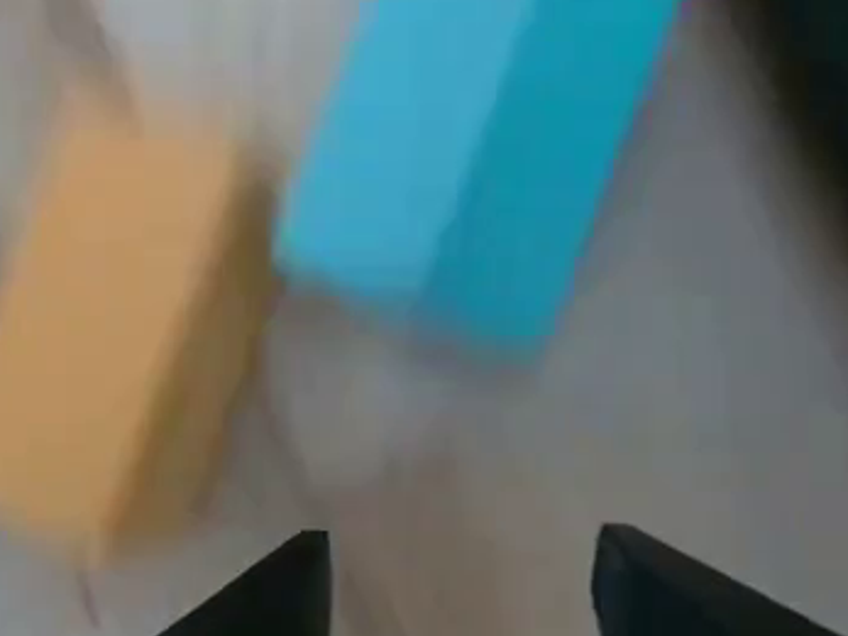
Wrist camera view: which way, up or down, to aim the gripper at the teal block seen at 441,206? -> up
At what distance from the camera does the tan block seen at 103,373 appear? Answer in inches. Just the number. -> 4.3
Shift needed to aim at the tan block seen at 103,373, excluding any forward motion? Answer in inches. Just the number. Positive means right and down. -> (-2.0, -1.0)
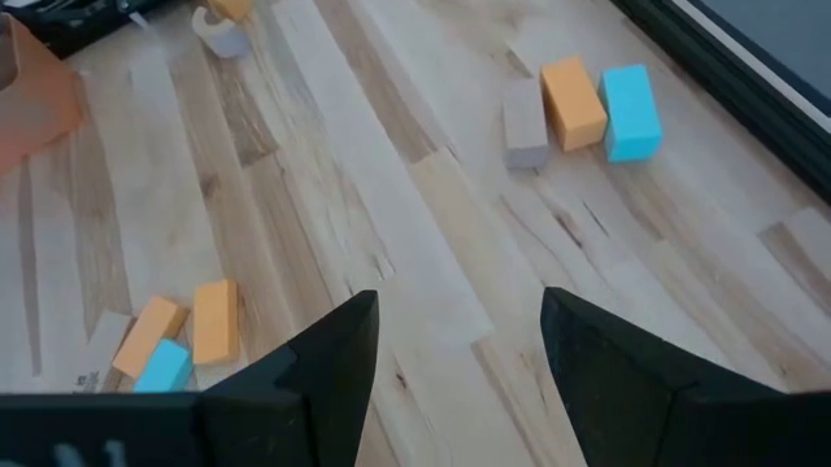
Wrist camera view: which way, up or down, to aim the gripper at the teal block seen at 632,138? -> up
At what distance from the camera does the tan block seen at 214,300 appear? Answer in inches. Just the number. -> 12.8
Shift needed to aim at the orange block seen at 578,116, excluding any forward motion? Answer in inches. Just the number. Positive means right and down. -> (+4.0, -1.2)
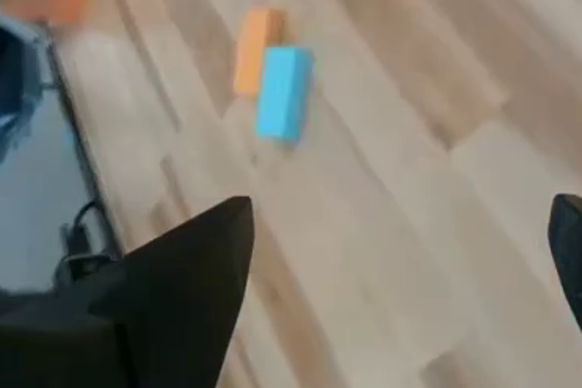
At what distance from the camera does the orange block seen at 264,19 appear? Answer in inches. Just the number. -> 13.8
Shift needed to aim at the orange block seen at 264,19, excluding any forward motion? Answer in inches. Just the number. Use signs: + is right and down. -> (-2.9, -0.2)
